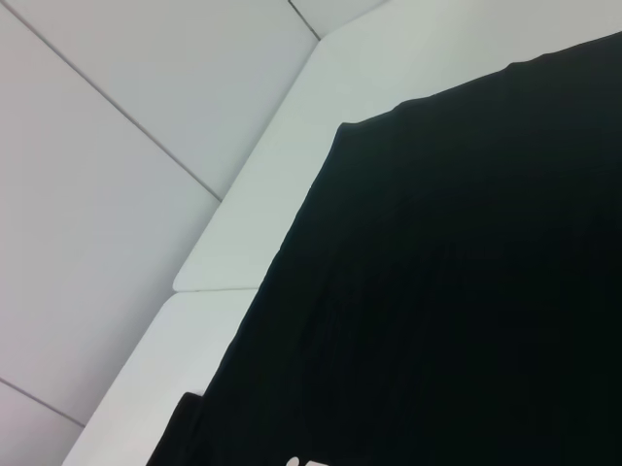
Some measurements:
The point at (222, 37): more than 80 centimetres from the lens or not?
yep
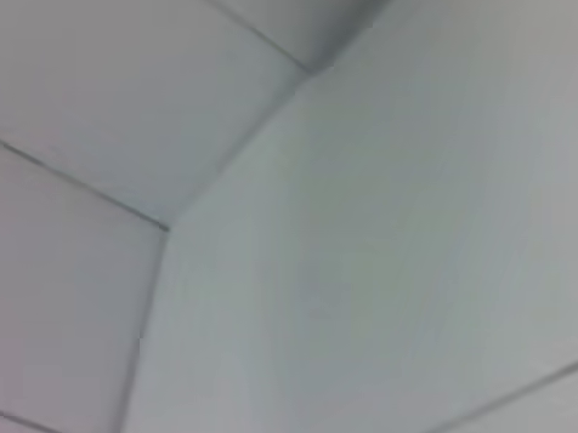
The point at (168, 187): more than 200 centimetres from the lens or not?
nope
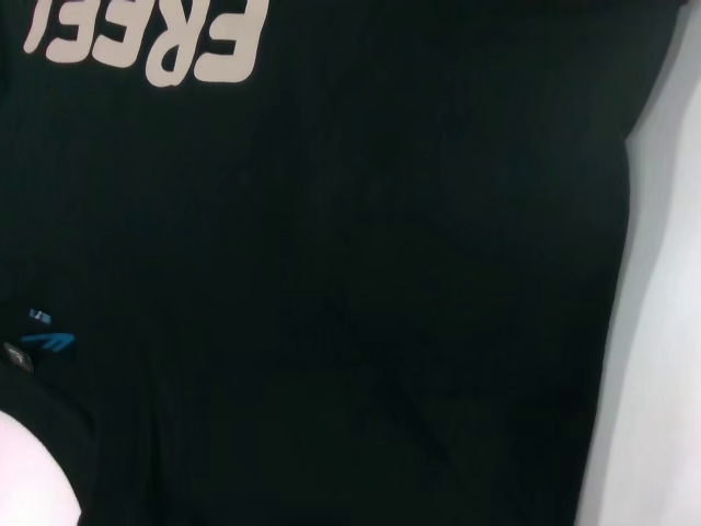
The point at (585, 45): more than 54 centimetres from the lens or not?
nope
